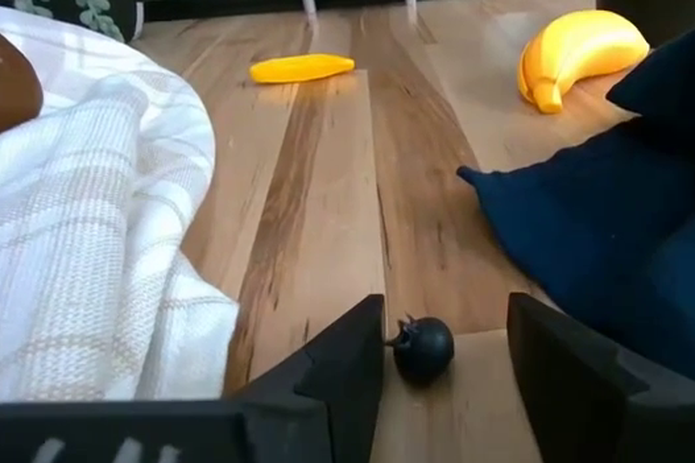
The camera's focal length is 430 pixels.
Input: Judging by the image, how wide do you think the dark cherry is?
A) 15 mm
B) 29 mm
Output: A
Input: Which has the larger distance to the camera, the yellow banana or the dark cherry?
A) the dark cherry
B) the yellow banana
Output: B
